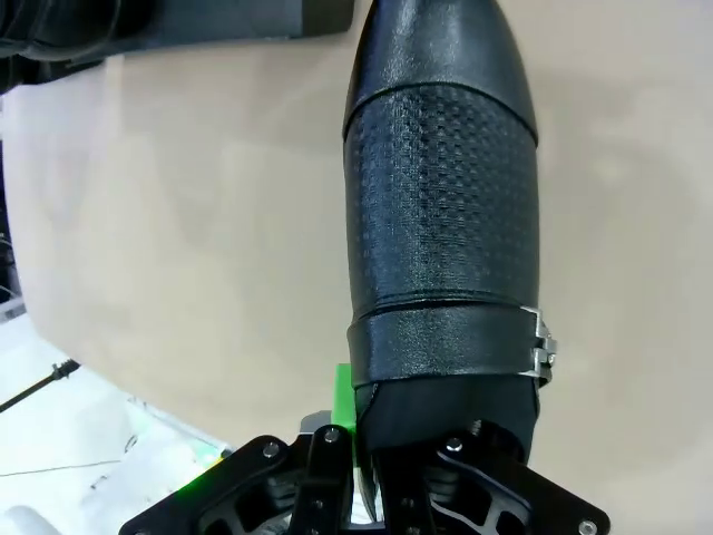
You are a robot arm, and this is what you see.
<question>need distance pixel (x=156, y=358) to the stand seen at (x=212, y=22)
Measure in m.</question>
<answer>About 0.330m.</answer>
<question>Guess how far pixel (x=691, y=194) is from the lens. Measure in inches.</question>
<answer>Estimated at 6.9in.</answer>
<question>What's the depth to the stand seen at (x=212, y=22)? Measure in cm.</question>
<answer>The camera is 17.7cm from the stand seen at (x=212, y=22).</answer>
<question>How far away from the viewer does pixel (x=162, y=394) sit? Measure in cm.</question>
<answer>40.2cm or so.</answer>
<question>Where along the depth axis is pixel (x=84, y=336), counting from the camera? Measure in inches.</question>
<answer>It's roughly 17.1in from the lens.</answer>
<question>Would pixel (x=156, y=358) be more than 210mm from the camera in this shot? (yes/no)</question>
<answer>yes</answer>
